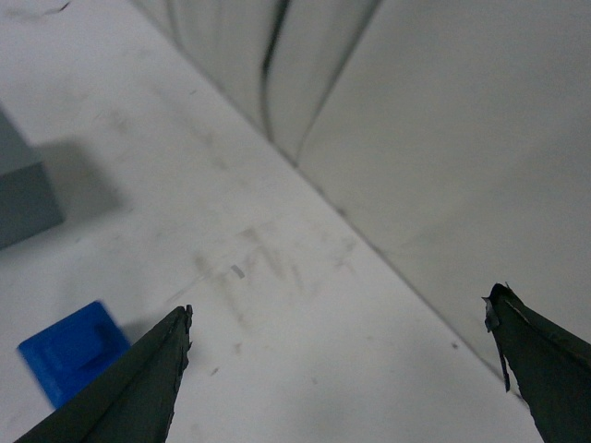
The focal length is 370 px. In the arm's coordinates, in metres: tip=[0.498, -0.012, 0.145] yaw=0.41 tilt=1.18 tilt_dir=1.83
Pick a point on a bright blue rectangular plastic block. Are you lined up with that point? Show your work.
Bright blue rectangular plastic block: at (68, 354)
Where the gripper would land if it went straight down: (200, 421)
Offset right in the picture ~ -0.082 m
Offset up in the picture ~ 0.014 m
Picture right, in the arm's axes = (cos(yaw), sin(yaw)) = (cos(0.41), sin(0.41)) = (0.917, 0.399)
Picture up, in the arm's axes = (-sin(yaw), cos(yaw)) = (-0.399, 0.917)
Move = offset right * picture right + offset up * picture up = -0.082 * (0.917, 0.399) + 0.014 * (-0.399, 0.917) = (-0.081, -0.020) m
Goal = tip + move = (0.498, -0.012) + (-0.081, -0.020) = (0.417, -0.032) m
Distance to move = sqrt((-0.081)**2 + (-0.020)**2) = 0.083 m
Lined up (within 0.02 m)? 0.083 >= 0.02, so no
